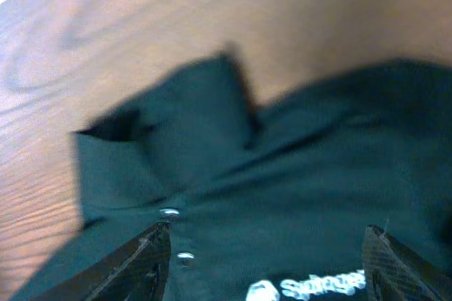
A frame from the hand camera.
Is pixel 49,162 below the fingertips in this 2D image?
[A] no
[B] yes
[A]
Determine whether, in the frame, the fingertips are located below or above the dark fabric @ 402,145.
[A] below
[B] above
[A]
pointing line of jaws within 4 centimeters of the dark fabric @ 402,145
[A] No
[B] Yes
[A]
